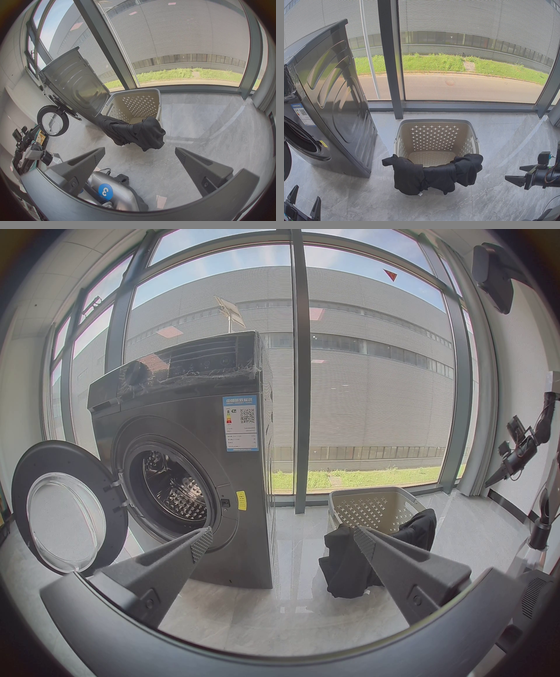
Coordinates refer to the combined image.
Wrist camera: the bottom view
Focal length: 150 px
Query: which is deeper the point at x=322, y=565 or the point at x=304, y=549
Result: The point at x=304, y=549
Query: How far is the point at x=361, y=514 to the point at x=322, y=565? Roughly is fine.
Result: 30 centimeters
Query: Of the point at x=164, y=341 and the point at x=361, y=514, is the latter farther from the camera?
Result: No
Query: Tell me how far into the scene the point at x=187, y=485 sits, measured from the camera. Roughly is fine.
Result: 61 centimeters
Query: Estimate the distance between the camera and the point at x=239, y=568. Roughly is fine.
Result: 44 centimeters
Query: How far away does the point at x=412, y=521 sit from the point where this was shot? Roughly is fine.
Result: 41 centimeters
Query: how far is the point at x=239, y=568 from the point at x=187, y=485 in real life
Roughly is fine.
Result: 41 centimeters
